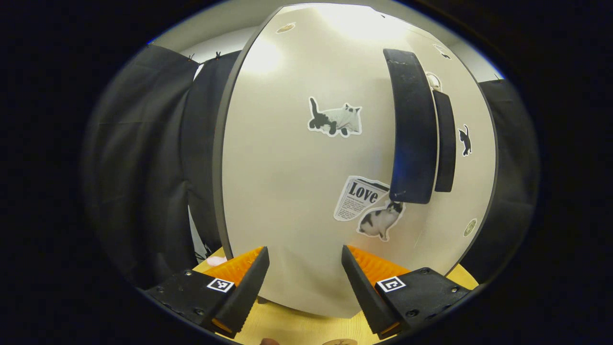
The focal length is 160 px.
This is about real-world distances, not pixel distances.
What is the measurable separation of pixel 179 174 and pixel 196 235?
421 millimetres

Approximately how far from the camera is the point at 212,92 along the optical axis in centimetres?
65.3

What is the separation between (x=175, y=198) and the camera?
1.886 ft

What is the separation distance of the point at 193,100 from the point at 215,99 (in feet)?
0.566

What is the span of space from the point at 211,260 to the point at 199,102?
90.9 cm

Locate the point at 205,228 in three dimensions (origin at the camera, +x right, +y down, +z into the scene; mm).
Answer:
(-578, 349, 698)

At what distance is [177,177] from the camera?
601mm

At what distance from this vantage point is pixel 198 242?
0.671m

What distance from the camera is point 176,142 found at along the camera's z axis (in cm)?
58.8

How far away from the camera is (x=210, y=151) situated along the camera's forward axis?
0.706m

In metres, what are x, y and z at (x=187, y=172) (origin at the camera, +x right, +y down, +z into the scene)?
(-0.635, -0.015, 0.649)

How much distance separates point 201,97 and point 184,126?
226 mm

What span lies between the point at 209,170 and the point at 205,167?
31 millimetres

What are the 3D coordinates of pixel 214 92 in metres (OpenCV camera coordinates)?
(-0.528, -0.543, 0.650)

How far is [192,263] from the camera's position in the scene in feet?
1.810

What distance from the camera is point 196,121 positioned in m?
0.650

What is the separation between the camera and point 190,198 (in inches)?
25.91
